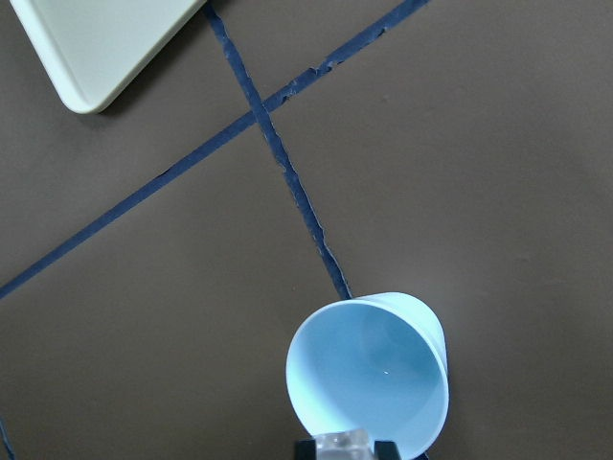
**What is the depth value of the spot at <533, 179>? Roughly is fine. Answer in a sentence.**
The spot at <533, 179> sits about 247 mm away.

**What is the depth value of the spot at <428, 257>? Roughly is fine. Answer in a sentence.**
The spot at <428, 257> sits about 271 mm away.

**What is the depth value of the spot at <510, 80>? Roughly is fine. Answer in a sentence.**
The spot at <510, 80> sits about 249 mm away.

